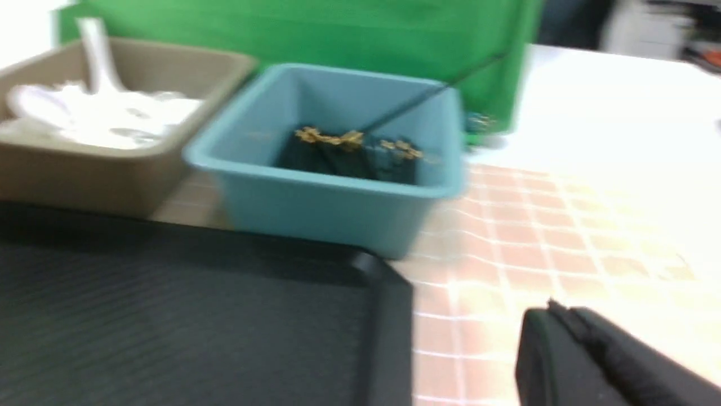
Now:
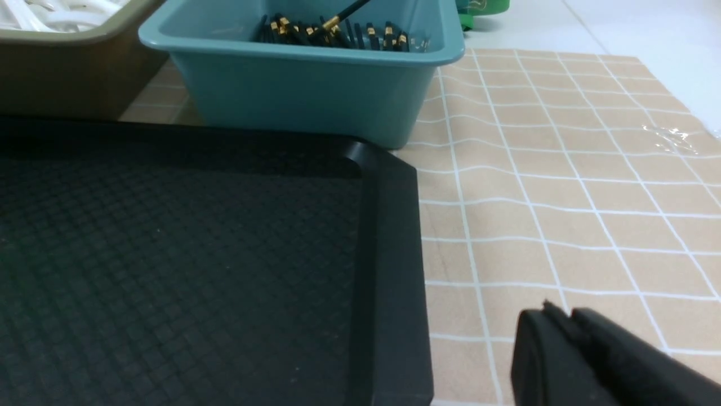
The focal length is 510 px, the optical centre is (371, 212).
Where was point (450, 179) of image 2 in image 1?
[445, 292]
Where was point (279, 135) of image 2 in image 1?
[295, 243]
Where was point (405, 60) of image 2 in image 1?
[411, 194]
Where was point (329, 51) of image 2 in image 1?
[346, 181]
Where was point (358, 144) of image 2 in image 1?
[365, 255]
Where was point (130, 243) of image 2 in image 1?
[155, 341]
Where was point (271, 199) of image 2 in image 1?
[283, 305]
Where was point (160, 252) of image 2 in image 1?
[180, 351]
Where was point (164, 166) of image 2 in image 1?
[191, 266]
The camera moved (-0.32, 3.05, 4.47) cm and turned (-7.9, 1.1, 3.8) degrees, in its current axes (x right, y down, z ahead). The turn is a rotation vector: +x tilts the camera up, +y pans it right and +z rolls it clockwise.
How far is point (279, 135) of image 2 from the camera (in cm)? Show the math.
In image 1: (295, 243)
Lens distortion: small
With the camera's turn undone = (295, 243) rotated by (7.9, -1.1, -3.8) degrees = (285, 178)
Parallax in y = 178 - 135 = 43 px
Pixels from centre = 178 - 212 = -34 px
Depth = (focal length * move down - pixels from centre * move ahead) / parallax = (510 * 3.05 - (-34) * 4.47) / 43 = (1555.5 - (-151.98)) / 43 = 1707.48 / 43 = 39.7 cm
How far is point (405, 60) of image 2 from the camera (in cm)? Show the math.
In image 1: (411, 194)
Lens distortion: small
With the camera's turn undone = (411, 194) rotated by (7.9, -1.1, -3.8) degrees = (398, 121)
Parallax in y = 121 - 60 = 61 px
Pixels from centre = 121 - 212 = -91 px
Depth = (focal length * move down - pixels from centre * move ahead) / parallax = (510 * 3.05 - (-91) * 4.47) / 61 = (1555.5 - (-406.77)) / 61 = 1962.27 / 61 = 32.2 cm
